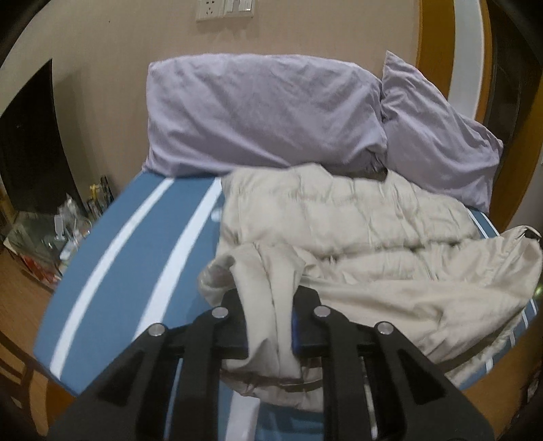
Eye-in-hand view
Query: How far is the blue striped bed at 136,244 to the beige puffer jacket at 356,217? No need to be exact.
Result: Just about 36 centimetres.
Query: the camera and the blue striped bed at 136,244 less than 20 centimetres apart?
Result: No.
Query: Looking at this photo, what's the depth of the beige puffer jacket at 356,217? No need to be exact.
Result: Depth: 29 centimetres.
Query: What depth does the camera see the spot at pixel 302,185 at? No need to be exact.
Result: That's 35 centimetres.
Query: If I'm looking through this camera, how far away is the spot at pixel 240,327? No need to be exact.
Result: The depth is 8 centimetres.
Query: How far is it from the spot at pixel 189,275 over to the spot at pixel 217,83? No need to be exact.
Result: About 41 centimetres.
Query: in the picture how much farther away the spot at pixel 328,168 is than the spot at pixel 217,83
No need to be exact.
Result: Around 11 centimetres, I think.
